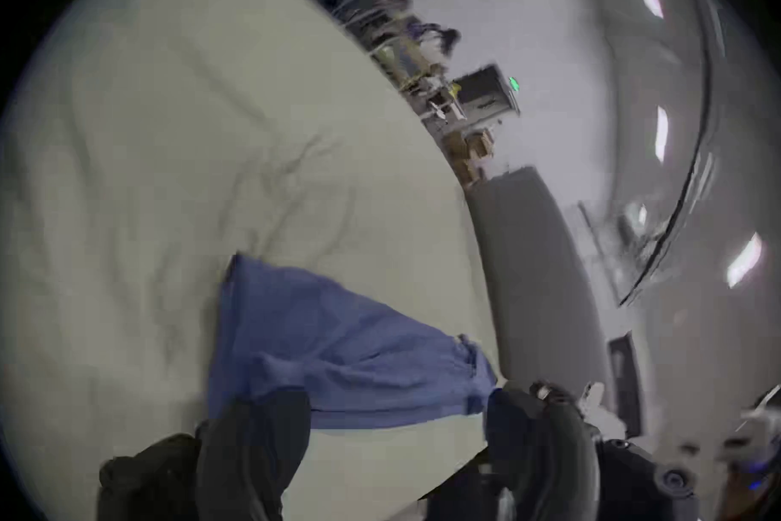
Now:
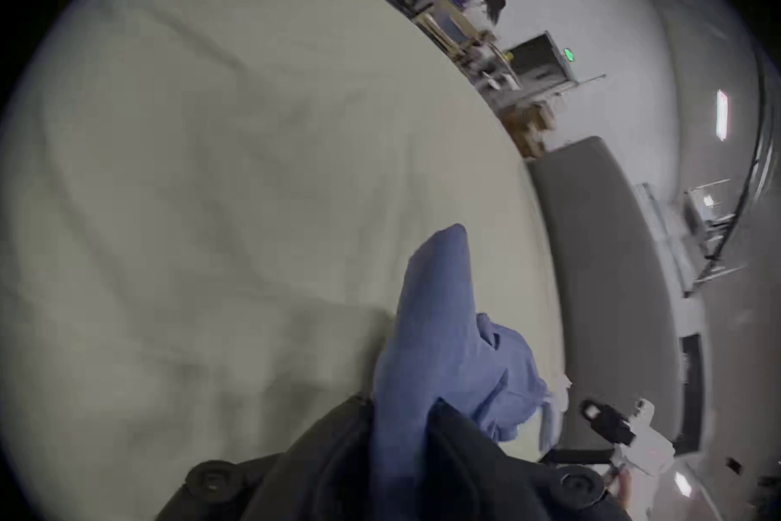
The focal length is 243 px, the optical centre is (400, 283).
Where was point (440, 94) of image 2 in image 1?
[396, 131]
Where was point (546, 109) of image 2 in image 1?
[487, 135]
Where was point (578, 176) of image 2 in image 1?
[511, 203]
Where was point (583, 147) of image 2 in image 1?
[519, 176]
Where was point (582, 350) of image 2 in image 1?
[516, 355]
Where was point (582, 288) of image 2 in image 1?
[513, 301]
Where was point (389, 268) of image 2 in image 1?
[362, 282]
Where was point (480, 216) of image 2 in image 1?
[424, 241]
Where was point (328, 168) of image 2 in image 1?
[320, 202]
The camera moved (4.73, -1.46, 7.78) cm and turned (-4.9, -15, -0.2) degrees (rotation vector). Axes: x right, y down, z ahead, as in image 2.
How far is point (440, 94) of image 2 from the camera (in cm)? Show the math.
In image 1: (396, 131)
Lens distortion: too large to triangulate
Depth by eye ~ 50.9 cm
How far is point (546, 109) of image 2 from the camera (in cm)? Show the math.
In image 1: (487, 135)
Lens distortion: too large to triangulate
Depth by eye ~ 426.0 cm
